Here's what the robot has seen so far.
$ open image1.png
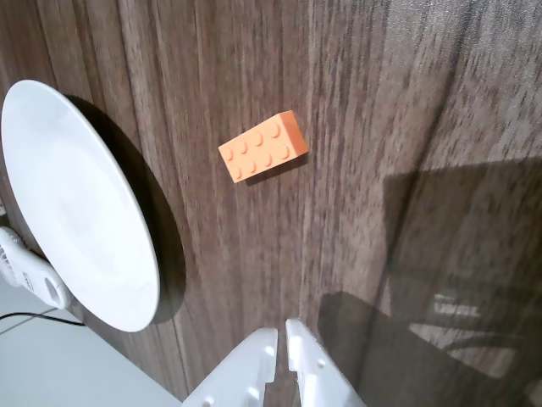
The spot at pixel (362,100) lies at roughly 9.5 centimetres from the camera.
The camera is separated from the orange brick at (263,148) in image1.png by 11.1 centimetres.
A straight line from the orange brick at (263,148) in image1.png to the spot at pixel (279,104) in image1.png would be 1.8 centimetres long.
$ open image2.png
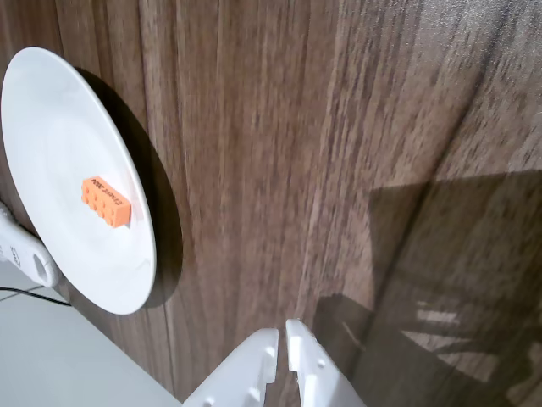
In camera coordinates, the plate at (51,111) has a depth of 21.3 centimetres.
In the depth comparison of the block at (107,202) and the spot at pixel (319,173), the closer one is the spot at pixel (319,173).
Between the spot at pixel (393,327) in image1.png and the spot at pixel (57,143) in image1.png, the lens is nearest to the spot at pixel (393,327) in image1.png.
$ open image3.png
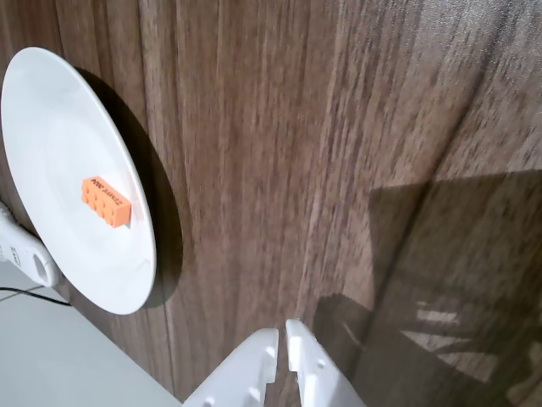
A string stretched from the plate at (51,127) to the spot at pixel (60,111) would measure 3.0 centimetres.
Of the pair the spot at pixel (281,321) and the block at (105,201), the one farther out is the block at (105,201).
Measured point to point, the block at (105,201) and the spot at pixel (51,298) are 32.0 centimetres apart.
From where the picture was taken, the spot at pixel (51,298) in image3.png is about 42.3 centimetres away.
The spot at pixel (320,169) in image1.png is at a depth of 11.2 centimetres.
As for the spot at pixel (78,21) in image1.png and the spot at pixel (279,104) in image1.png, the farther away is the spot at pixel (78,21) in image1.png.
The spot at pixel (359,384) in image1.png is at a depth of 13.8 centimetres.
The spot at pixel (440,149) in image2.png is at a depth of 8.9 centimetres.
